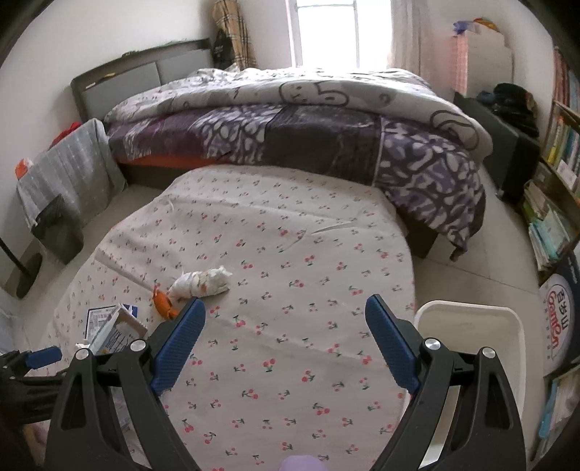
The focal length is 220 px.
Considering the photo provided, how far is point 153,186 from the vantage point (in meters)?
1.020

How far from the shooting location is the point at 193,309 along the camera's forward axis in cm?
9.8

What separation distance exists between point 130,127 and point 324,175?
1.104 meters

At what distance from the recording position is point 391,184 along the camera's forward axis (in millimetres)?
427

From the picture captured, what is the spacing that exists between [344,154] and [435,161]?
19.6cm

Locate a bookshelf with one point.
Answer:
(558, 174)

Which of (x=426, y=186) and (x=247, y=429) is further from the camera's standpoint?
(x=426, y=186)

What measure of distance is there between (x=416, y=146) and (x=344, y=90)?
0.257 meters

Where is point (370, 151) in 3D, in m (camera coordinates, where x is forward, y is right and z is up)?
(0.413, 0.175, 0.184)

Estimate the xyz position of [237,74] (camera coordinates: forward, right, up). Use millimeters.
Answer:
(1386, -382, 1310)

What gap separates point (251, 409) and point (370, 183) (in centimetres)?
45.4

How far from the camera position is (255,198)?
0.403 m

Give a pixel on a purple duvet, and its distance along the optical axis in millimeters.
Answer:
[308,138], 458 millimeters

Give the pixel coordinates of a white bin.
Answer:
[471,326]

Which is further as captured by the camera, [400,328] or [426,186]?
[426,186]

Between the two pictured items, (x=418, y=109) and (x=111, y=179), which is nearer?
(x=418, y=109)

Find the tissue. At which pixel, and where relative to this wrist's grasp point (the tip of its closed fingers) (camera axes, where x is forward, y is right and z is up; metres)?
(201, 283), offset (0.139, -0.108, -0.018)

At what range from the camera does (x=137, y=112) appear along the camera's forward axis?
3.042ft

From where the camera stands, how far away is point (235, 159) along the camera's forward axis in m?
0.583

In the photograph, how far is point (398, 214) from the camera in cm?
47.9

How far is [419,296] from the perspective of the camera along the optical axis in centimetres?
51.3
